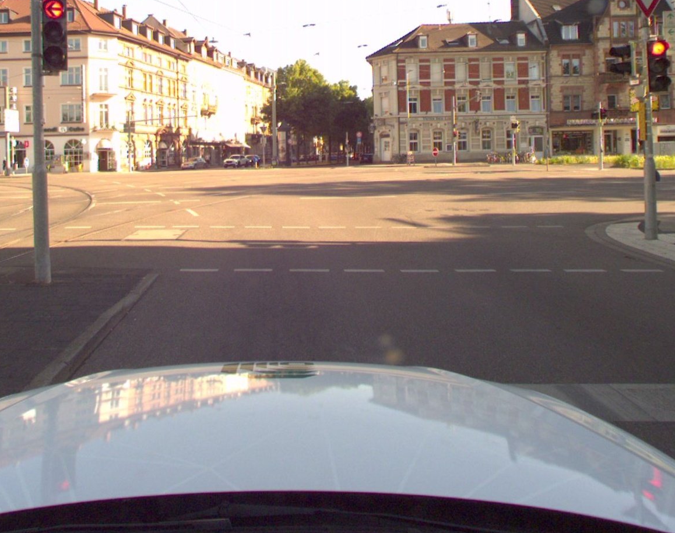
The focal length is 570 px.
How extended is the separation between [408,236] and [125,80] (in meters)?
55.2

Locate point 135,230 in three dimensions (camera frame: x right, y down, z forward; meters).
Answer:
(-3.73, -0.62, 10.04)

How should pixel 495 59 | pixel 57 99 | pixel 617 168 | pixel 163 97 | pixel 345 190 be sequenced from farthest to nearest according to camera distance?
pixel 163 97 > pixel 495 59 > pixel 57 99 > pixel 617 168 > pixel 345 190

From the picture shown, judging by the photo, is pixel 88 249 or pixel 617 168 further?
pixel 617 168

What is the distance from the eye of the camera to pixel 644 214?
1326 cm

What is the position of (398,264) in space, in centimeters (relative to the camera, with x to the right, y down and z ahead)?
(76, -7, 773)

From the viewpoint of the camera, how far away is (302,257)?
7.92 meters

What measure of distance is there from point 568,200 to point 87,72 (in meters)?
51.0

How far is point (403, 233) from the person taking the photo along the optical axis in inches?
405

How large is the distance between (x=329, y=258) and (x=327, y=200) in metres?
8.07

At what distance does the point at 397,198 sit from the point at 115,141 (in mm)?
47326

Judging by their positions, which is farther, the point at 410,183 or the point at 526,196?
the point at 410,183

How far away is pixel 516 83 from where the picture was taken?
57786 millimetres

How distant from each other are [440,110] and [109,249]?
55.0m

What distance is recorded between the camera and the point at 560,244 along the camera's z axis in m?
9.43

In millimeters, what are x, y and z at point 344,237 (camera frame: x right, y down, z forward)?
(74, -505, 9675)

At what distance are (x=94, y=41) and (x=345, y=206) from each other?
4932 centimetres

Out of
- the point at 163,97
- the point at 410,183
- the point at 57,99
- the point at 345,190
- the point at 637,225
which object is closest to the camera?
the point at 637,225

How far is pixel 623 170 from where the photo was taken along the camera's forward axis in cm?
2954

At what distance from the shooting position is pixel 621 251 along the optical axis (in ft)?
29.3

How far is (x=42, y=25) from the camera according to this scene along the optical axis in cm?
551

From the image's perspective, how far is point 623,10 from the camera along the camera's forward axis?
187ft

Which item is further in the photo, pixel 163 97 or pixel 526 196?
pixel 163 97
